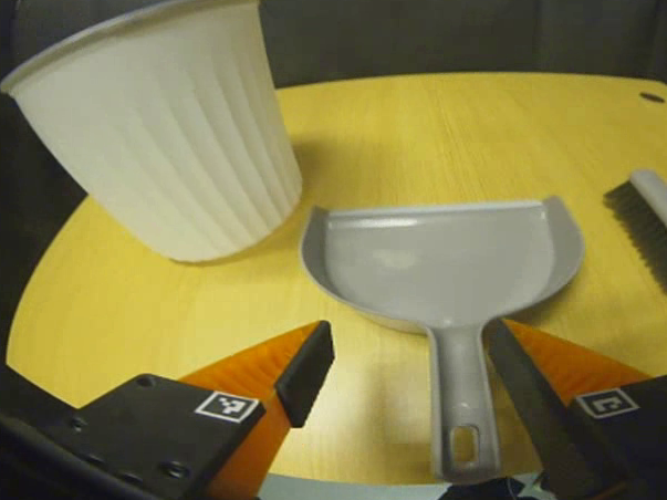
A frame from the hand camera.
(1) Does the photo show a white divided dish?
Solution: no
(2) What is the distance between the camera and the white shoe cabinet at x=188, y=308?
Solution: no white shoe cabinet in view
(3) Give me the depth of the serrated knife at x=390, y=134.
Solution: can't see any serrated knife
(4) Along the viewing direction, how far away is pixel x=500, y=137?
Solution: 0.317 m
